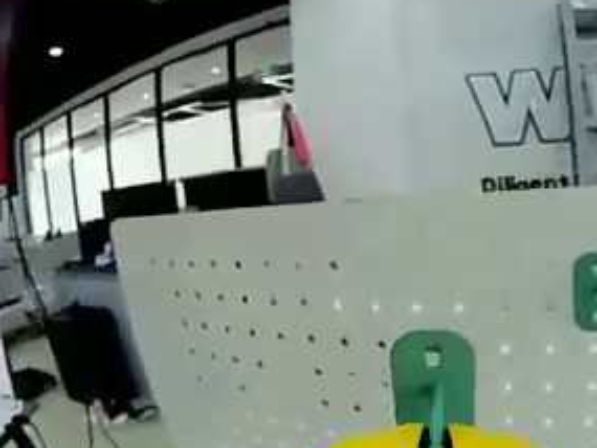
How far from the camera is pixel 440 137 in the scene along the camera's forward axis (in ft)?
8.286

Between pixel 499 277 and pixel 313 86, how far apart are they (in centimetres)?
259.8

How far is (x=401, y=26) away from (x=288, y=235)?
2535 millimetres

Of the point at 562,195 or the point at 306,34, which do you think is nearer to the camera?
the point at 562,195

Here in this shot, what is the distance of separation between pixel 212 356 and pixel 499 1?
265.1 centimetres

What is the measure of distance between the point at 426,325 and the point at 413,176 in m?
2.402

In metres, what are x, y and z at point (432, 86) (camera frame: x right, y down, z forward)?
(0.779, -0.838, 2.501)

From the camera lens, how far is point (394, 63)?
2.376 m

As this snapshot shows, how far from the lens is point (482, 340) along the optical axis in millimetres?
229

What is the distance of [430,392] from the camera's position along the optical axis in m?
0.118

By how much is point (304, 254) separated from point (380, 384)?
0.318 feet

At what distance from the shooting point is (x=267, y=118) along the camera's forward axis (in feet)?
12.258

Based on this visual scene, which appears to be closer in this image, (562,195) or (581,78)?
(562,195)

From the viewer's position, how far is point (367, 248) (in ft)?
0.845

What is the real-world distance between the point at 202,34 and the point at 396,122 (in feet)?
8.430

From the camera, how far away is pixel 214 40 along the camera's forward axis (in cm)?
396.9

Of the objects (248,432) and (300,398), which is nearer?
(300,398)

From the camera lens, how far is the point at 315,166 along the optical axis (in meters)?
2.716

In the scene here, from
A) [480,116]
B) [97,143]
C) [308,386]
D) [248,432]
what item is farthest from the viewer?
[97,143]

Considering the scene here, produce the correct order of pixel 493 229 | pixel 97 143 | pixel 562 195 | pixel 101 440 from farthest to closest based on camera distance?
pixel 97 143 > pixel 101 440 > pixel 493 229 > pixel 562 195

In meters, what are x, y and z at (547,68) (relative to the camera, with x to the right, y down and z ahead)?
(1.369, -0.916, 2.120)

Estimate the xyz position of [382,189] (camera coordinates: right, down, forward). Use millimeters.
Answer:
(479, -199, 2512)

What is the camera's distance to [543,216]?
0.200 metres
